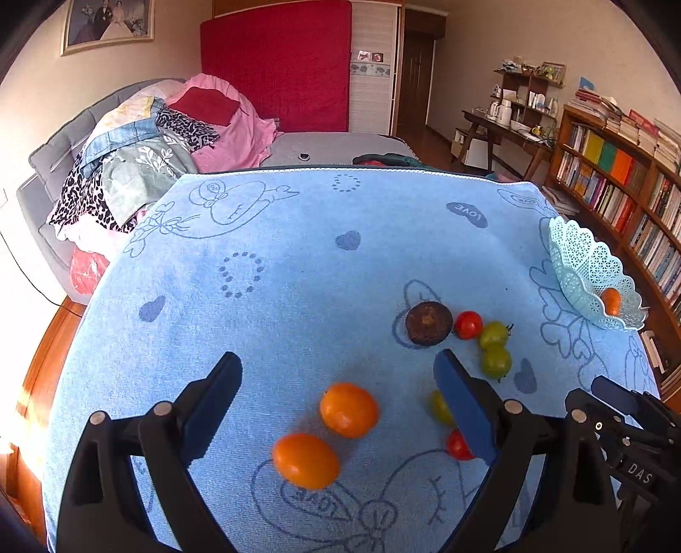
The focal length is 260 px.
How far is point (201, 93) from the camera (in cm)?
127.2
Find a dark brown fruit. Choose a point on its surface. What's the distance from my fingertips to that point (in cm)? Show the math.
Where the fingertips would meet: pixel (337, 349), depth ≈ 13.1 cm
Dark brown fruit: pixel (427, 323), depth ≈ 21.1 cm
Forward = object depth - fingertip depth = 21.1 - 13.1 = 8.0 cm
Right of the fingertips ≈ 7.6 cm
Down from the fingertips ≈ 0.1 cm
Straight-line distance = √(forward² + right² + down²) = √(8.0² + 7.6² + 0.1²) = 11.0 cm
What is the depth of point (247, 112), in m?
1.544
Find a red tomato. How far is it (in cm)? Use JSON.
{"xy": [468, 323], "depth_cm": 21.3}
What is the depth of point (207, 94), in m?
1.294
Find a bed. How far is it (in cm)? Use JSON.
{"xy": [323, 149], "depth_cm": 161.8}
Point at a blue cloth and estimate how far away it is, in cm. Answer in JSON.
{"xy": [299, 277], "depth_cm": 26.5}
